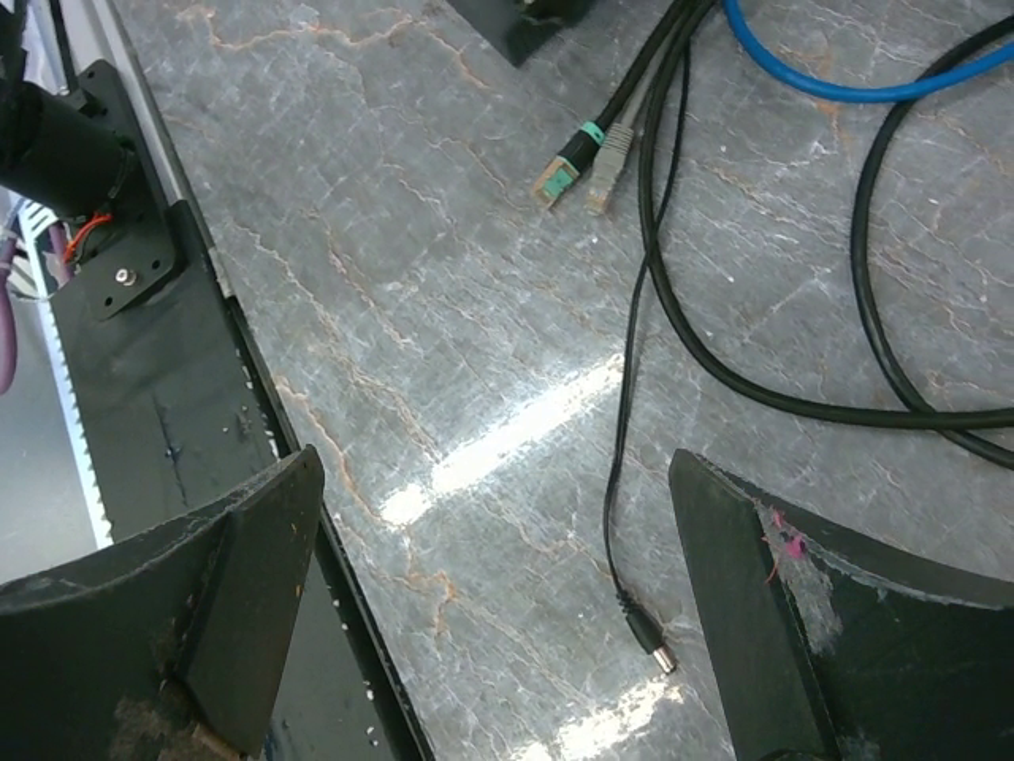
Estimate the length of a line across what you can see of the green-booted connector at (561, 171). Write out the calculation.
Physical size ≈ 4.3 cm
Edge pixels: (536, 198), (601, 130)
Size in pixels = √((601 − 536)² + (198 − 130)²) = 94 px
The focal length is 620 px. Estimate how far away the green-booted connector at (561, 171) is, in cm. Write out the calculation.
Distance = focal length × physical size / size in pixels = 620 × 4.3 / 94 = 28.4 cm
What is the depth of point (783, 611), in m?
0.091
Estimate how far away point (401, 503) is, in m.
0.295
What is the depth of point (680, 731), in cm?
23.6
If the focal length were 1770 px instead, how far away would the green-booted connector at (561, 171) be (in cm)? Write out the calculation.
Distance = focal length × physical size / size in pixels = 1770 × 4.3 / 94 = 81.0 cm
